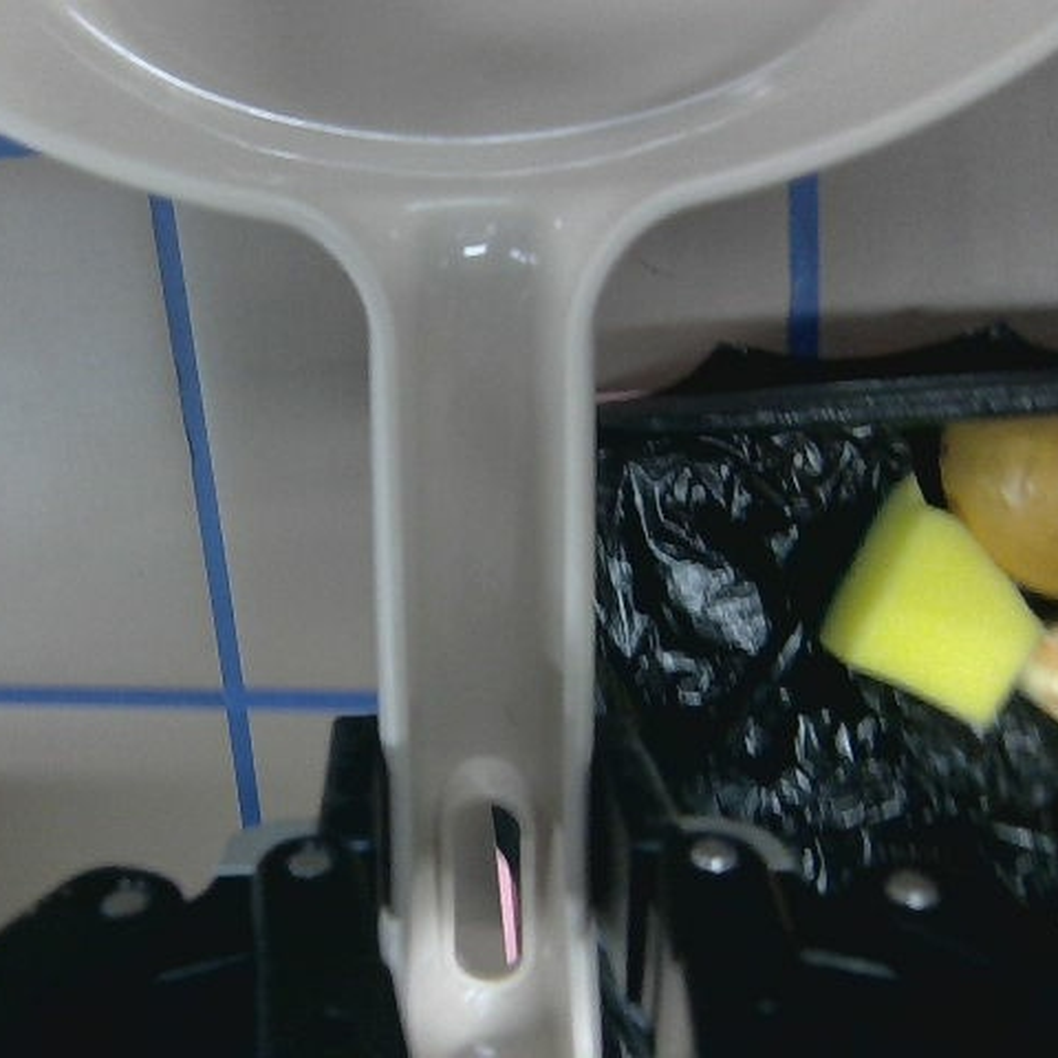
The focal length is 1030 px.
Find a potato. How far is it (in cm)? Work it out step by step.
Location: (1019, 474)
Edge pixels: (1020, 419), (1020, 583)
Apparent span = 583 - 419 = 164 px
Actual span ≈ 5.4 cm
Distance = focal length · actual span / apparent span = 1030 · 5.4 / 164 = 33.9 cm
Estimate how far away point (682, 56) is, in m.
0.19
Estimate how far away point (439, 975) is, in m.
0.16
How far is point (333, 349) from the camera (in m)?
0.41
